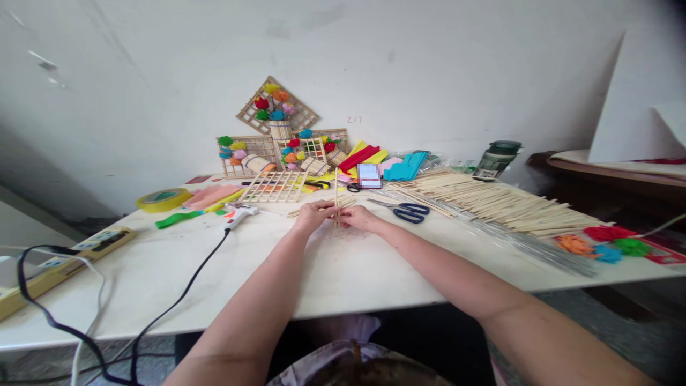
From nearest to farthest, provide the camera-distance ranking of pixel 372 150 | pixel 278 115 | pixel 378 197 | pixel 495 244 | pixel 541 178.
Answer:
pixel 495 244, pixel 378 197, pixel 278 115, pixel 372 150, pixel 541 178

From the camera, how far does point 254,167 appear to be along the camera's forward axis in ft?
2.238

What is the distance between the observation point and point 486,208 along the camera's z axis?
0.427 metres

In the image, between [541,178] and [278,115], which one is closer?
[278,115]

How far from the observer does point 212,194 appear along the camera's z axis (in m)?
0.557

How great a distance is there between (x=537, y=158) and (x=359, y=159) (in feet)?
3.283

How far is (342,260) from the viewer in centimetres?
32.2

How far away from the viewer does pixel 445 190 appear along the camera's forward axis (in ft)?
1.677

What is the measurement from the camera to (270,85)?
557 mm

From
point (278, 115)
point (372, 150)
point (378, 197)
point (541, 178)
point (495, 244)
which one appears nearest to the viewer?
point (495, 244)

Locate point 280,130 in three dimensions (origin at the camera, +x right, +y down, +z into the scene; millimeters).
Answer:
(-218, -307, 639)

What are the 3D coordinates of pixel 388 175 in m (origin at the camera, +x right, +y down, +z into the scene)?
(0.191, -0.079, 0.633)

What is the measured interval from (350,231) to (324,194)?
0.206 metres

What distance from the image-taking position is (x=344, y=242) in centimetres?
35.8

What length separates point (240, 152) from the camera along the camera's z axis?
631 millimetres

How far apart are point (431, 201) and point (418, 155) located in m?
0.337

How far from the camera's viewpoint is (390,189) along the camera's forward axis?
561 mm

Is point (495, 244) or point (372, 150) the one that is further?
point (372, 150)

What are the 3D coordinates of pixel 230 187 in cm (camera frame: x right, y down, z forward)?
(-38.7, -2.0, 60.7)

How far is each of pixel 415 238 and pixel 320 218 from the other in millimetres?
179

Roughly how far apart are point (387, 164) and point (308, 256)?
535 millimetres

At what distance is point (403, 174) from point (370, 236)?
0.359 metres
